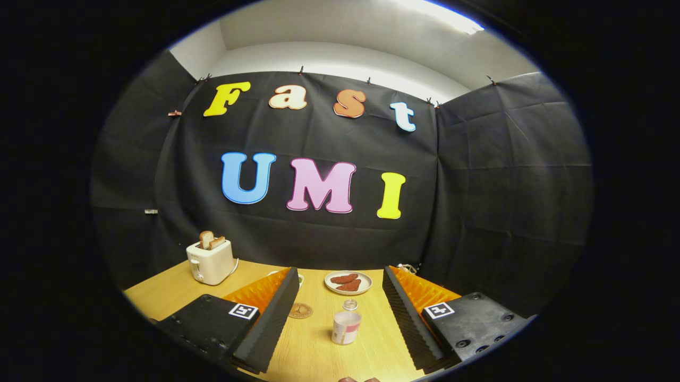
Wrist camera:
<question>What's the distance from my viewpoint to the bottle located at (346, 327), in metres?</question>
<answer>The distance between the lens and the bottle located at (346, 327) is 0.253 m.</answer>
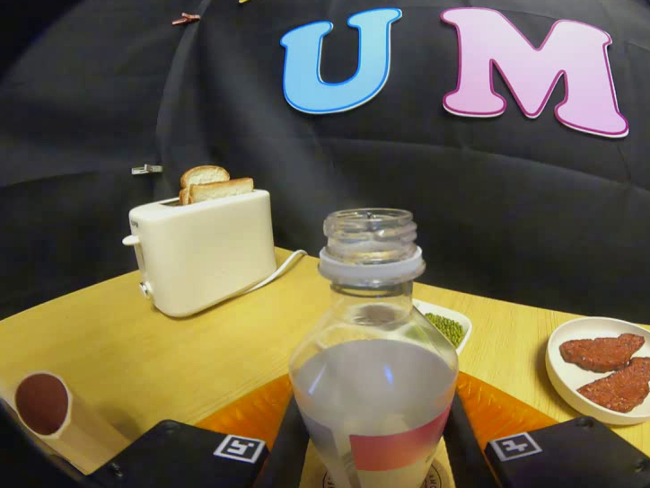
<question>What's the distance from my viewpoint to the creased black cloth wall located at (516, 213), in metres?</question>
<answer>The distance between the lens and the creased black cloth wall located at (516, 213) is 0.407 m.</answer>
